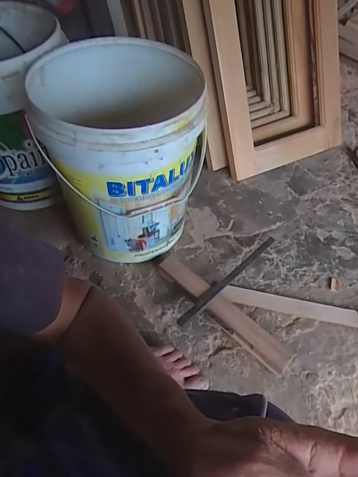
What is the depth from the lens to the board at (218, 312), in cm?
71.4
